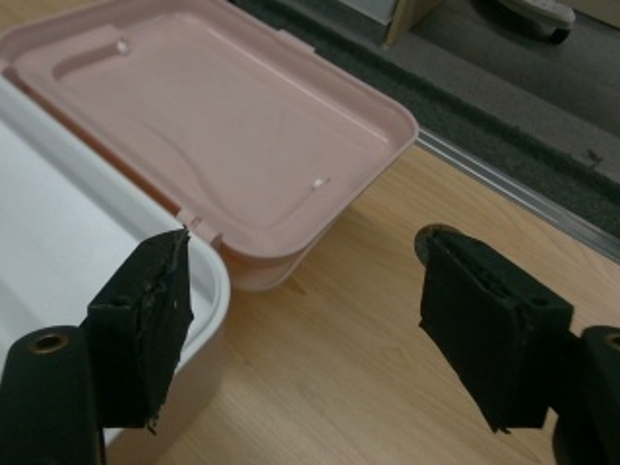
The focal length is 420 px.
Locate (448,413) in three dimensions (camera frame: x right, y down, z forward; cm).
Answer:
(8.6, 11.4, 27.2)

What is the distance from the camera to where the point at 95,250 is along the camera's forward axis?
179 millimetres

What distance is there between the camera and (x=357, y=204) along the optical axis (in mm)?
349

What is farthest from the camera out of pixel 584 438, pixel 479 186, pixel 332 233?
pixel 479 186

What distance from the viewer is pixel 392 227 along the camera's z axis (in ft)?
1.123

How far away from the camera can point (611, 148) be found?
1.342 m

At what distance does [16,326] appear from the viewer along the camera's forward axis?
156 millimetres

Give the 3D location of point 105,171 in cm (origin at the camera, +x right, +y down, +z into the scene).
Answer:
(-8.8, -2.6, 17.4)

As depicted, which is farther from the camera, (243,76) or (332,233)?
(332,233)

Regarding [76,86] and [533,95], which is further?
[533,95]

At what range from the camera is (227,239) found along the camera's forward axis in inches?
6.97

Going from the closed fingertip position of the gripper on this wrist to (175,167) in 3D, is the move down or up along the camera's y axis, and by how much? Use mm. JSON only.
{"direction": "up", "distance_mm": 43}

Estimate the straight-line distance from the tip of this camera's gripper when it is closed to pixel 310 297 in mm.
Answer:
190

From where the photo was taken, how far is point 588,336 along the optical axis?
0.223ft

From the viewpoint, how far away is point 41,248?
0.574 feet

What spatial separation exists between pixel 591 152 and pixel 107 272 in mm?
1490

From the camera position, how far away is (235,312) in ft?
0.931

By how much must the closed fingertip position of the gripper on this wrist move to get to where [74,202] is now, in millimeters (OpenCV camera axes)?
(-110, -23, 77)

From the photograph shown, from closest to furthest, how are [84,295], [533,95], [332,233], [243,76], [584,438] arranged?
[584,438], [84,295], [243,76], [332,233], [533,95]

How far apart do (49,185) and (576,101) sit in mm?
1638

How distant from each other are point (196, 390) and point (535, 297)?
0.619 feet

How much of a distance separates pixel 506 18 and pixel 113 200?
1871 millimetres

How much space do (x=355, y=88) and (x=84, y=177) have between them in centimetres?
17.2

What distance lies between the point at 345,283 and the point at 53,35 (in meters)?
0.252

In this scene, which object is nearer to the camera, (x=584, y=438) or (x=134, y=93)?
(x=584, y=438)

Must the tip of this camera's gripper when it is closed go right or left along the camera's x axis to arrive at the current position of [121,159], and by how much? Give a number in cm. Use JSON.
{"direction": "left", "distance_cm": 9.0}

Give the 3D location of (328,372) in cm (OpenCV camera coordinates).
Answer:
(1.1, 9.1, 27.3)
